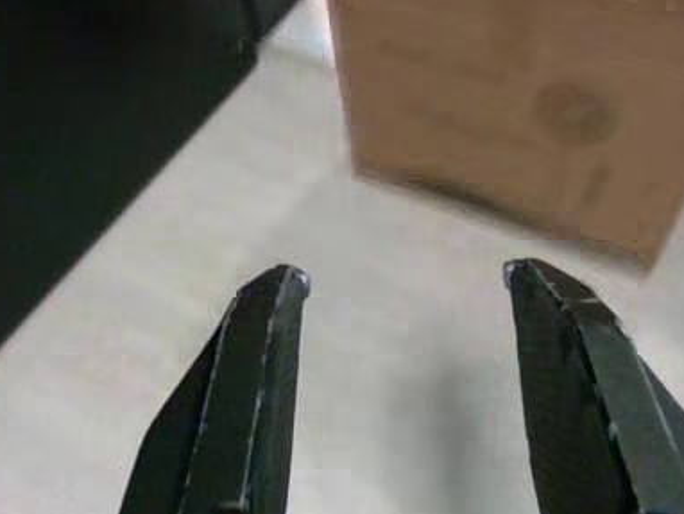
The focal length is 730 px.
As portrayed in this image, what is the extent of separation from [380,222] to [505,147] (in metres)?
0.23

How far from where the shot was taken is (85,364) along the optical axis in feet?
2.99

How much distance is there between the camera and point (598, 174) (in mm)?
776

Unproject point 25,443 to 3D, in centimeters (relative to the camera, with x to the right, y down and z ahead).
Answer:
(-36.4, 21.4, 86.8)

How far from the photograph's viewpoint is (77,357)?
0.92m

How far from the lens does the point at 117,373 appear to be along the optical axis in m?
0.90

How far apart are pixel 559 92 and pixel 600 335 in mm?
680

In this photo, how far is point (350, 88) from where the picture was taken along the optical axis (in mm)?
846

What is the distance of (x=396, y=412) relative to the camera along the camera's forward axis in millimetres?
840

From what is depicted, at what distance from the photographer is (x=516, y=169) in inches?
32.57

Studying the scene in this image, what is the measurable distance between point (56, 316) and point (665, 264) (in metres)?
0.77

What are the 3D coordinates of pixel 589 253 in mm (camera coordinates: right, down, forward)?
(311, -5, 909)

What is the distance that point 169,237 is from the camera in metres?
1.00

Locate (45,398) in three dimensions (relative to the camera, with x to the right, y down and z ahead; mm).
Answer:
(-353, 167, 893)

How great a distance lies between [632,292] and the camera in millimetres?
895

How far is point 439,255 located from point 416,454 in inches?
10.17

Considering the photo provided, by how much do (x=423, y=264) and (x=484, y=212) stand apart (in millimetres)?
105

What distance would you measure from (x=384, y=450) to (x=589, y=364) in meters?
0.77
